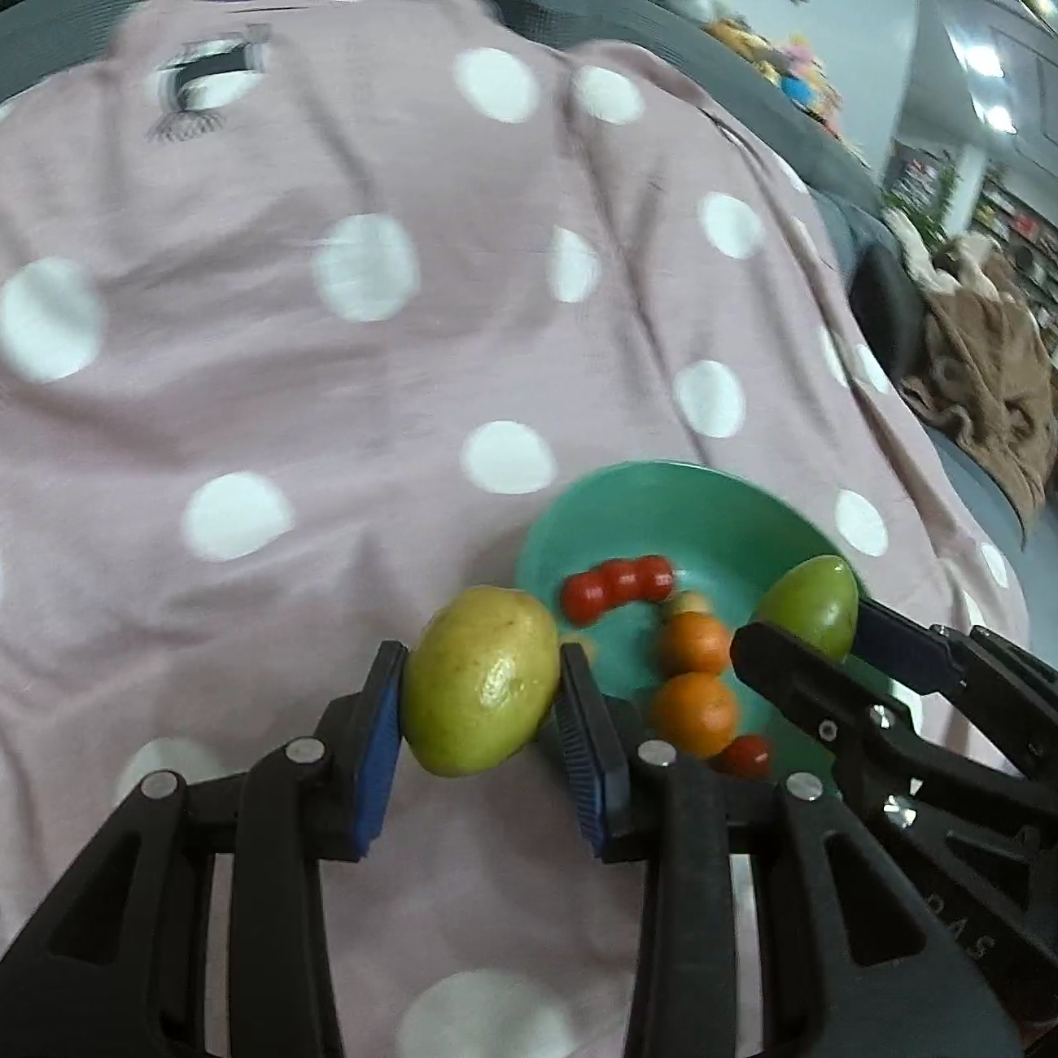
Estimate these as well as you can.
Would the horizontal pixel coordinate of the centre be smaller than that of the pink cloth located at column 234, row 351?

no

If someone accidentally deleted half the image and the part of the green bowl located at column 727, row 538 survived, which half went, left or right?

left

